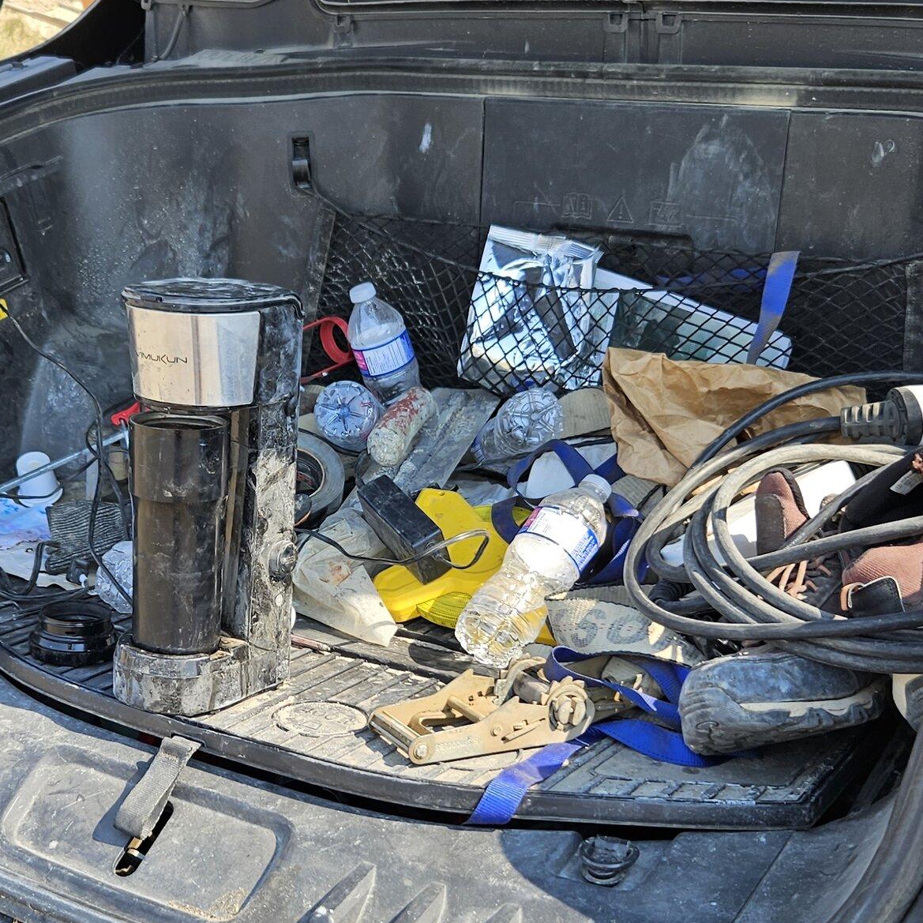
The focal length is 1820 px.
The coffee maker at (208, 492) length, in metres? 0.37 metres
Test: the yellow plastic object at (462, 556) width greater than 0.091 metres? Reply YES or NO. YES
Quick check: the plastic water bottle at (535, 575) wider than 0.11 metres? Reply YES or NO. NO
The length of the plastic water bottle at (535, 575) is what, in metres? 0.21 metres
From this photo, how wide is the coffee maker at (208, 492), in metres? 0.14 metres
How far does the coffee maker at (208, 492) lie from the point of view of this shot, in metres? 1.54 metres
